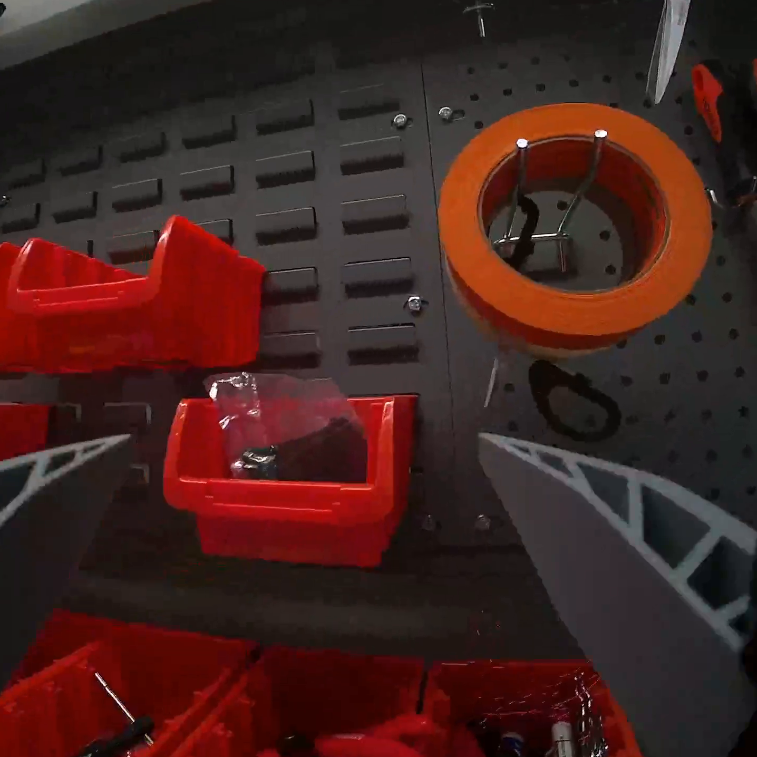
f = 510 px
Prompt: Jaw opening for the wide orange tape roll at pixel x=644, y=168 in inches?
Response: Best guess: 4.5 inches.

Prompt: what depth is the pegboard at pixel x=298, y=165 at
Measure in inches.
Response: Estimated at 16.6 inches.

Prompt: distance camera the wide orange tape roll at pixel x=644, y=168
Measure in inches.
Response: Looks like 8.3 inches.

